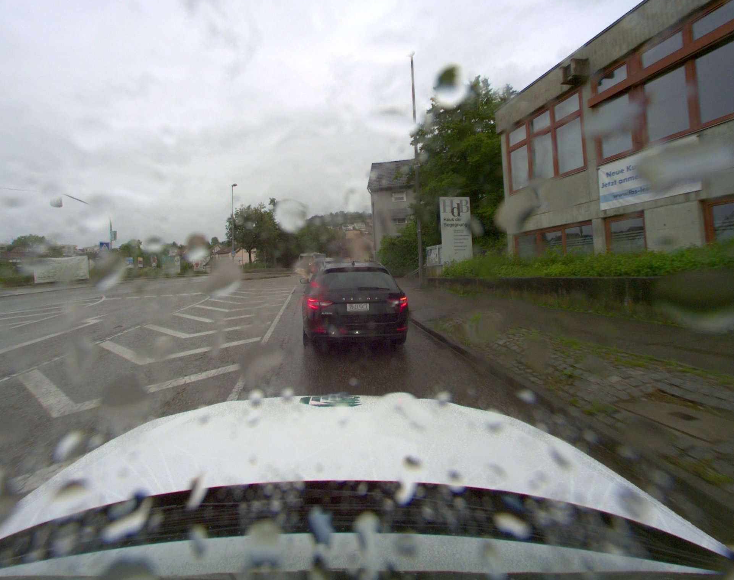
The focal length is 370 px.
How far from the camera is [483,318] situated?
713 cm

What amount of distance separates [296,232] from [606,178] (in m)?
48.6

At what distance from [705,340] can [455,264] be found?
363 inches

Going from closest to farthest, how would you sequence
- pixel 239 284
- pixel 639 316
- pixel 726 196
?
pixel 639 316
pixel 726 196
pixel 239 284

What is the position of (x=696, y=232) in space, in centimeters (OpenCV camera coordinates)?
(704, -127, 888)

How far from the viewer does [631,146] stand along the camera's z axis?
1014 cm

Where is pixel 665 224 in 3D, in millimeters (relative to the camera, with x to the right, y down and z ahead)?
(6876, -1561, 9458)

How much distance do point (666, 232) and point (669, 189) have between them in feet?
3.21

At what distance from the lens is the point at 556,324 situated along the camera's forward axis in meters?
7.05

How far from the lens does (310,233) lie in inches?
2621

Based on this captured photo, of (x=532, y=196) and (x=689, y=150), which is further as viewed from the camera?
(x=532, y=196)

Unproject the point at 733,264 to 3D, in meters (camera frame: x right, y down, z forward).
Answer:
(5.47, -0.43, 6.30)

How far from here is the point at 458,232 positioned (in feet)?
52.1

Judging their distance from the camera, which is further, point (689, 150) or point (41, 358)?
point (689, 150)

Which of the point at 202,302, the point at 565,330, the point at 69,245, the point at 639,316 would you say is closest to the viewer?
the point at 565,330

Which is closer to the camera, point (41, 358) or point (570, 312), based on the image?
point (41, 358)

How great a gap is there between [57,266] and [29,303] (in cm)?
1634

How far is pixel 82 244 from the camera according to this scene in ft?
87.8

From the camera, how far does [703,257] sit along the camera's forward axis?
6792mm

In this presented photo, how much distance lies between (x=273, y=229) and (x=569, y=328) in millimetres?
41648

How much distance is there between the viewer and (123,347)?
628cm

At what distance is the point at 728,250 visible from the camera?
6587 millimetres

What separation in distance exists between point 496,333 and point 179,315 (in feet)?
26.4
